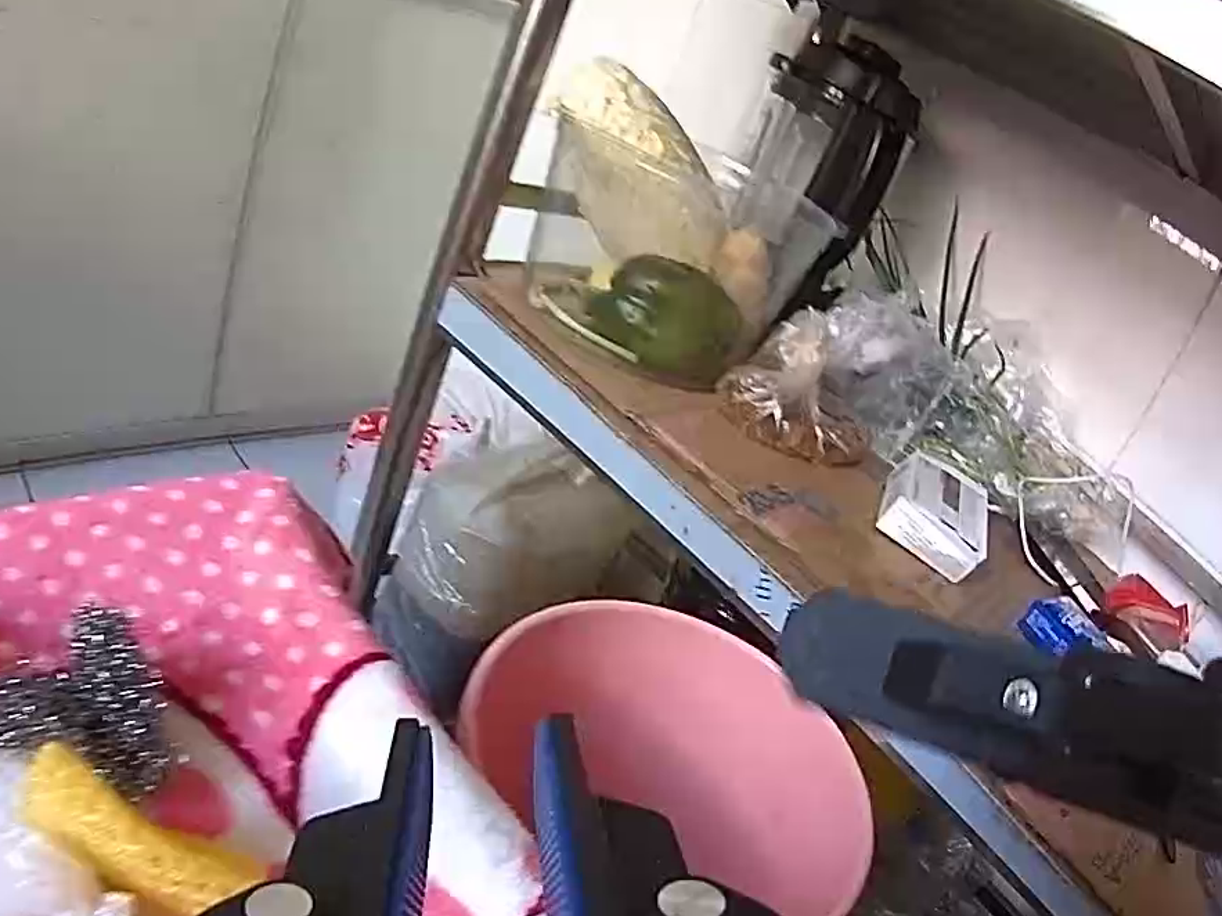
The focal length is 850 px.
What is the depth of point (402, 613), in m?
0.766
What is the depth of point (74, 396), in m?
1.021
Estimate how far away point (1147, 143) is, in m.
0.509
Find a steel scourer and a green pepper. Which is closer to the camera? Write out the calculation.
Steel scourer: at (101, 696), depth ≈ 25.4 cm
Green pepper: at (660, 312), depth ≈ 57.4 cm
Depths: 25.4 < 57.4
Closer to the camera: steel scourer
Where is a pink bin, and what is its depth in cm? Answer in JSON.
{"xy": [660, 765], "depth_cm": 52.8}
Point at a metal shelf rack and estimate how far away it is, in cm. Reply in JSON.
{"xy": [494, 144], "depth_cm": 59.7}
